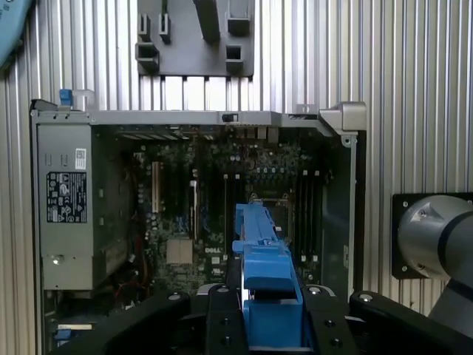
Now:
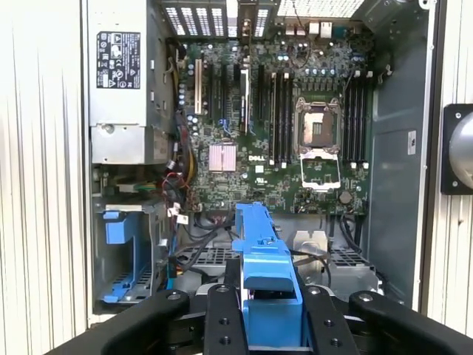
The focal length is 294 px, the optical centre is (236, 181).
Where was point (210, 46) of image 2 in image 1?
[167, 146]
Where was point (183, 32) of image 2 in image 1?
[139, 139]
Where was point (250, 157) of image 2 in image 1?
[206, 250]
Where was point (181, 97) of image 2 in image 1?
[140, 196]
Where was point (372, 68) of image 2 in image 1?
[319, 166]
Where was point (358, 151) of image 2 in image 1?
[309, 242]
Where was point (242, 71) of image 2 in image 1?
[193, 180]
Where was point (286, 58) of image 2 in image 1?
[238, 158]
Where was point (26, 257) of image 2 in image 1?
out of view
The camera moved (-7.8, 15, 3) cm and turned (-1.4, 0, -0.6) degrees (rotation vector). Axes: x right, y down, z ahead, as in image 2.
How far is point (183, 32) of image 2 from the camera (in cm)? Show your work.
Same point in image 1: (139, 139)
Lens distortion: small
With the camera's turn undone = (139, 139) rotated by (1.4, 0, 0.6) degrees = (139, 131)
Disparity in y = 131 − 32 = 99 px
Pixels from centre = 131 − 181 = -50 px
Depth = (focal length × move down − pixels from centre × move ahead) / disparity = (294 × 15 − (-50) × 3) / 99 = (4410 − (-150)) / 99 = 4560 / 99 = 46.1 cm
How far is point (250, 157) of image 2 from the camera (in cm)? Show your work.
Same point in image 1: (206, 250)
Lens distortion: small
With the camera's turn undone = (206, 250) rotated by (1.4, 0, 0.6) degrees = (205, 242)
Disparity in y = 242 − 157 = 85 px
Pixels from centre = 242 − 181 = 61 px
Depth = (focal length × move down − pixels from centre × move ahead) / disparity = (294 × 15 − 61 × 3) / 85 = (4410 − 183) / 85 = 4227 / 85 = 49.7 cm
